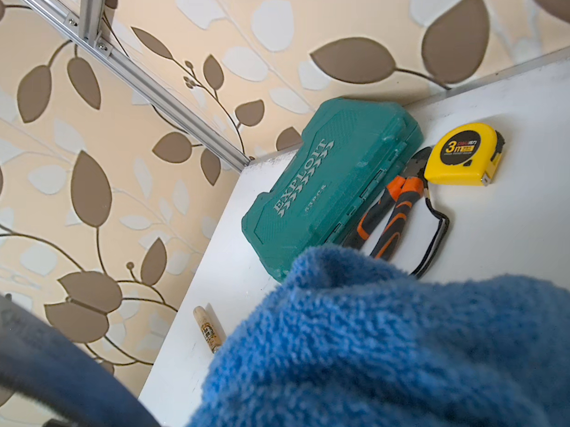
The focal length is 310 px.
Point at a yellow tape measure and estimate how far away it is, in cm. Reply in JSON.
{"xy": [465, 158], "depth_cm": 29.1}
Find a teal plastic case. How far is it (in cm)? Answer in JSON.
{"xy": [360, 137], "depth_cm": 37.7}
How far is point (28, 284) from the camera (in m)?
0.660
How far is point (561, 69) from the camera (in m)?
0.283
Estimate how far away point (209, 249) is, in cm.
73.0
